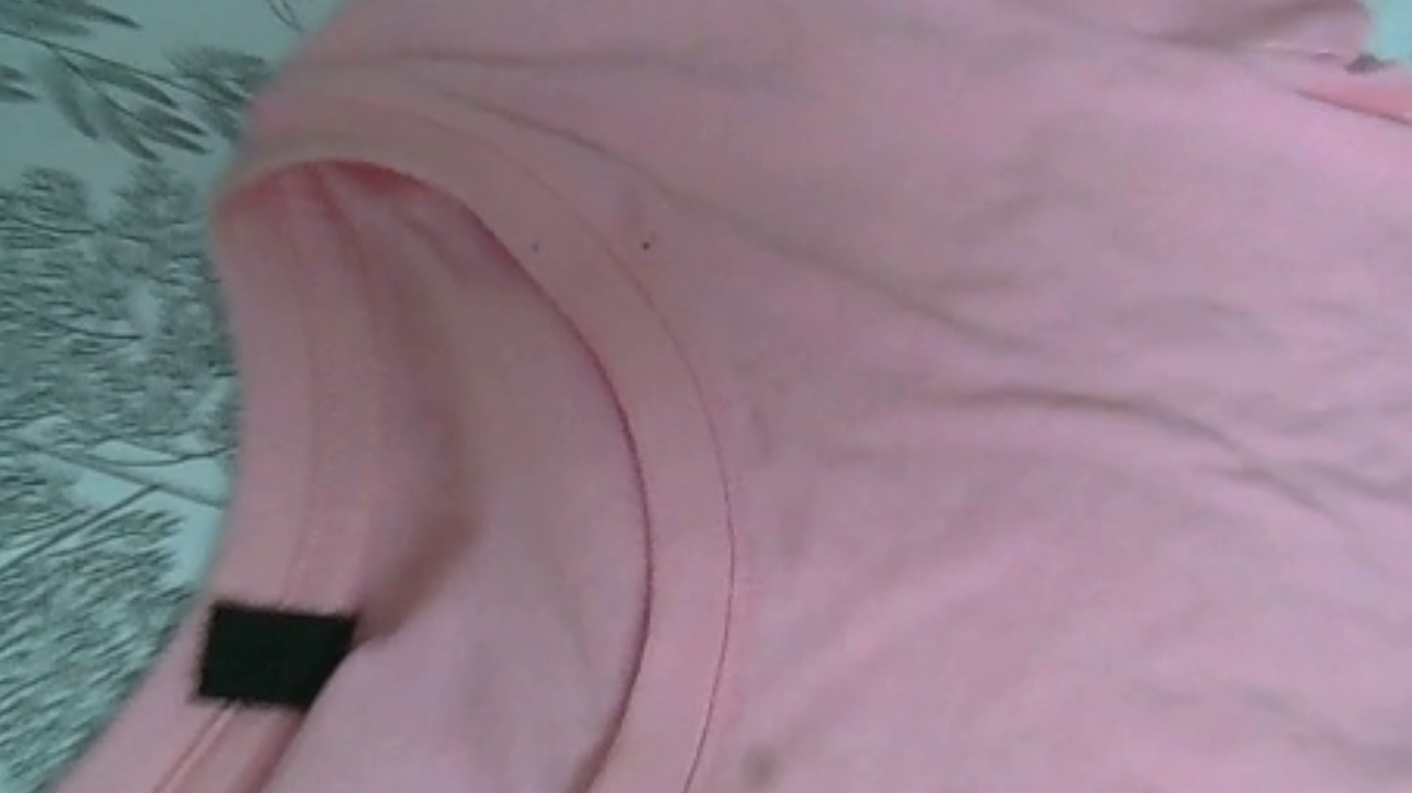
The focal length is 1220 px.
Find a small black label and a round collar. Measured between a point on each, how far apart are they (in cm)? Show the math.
Small black label: pixel (275, 651), depth ≈ 19.6 cm
Round collar: pixel (685, 651), depth ≈ 22.2 cm
Gap in the image plane ≈ 6.3 cm
Depth gap = 22.2 - 19.6 = 2.6 cm
Straight-line distance = √(gap in the image plane² + depth gap²) = √(6.3² + 2.6²) = 6.8 cm
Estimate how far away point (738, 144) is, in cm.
25.5
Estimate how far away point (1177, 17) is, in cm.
31.8
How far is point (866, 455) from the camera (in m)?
0.247
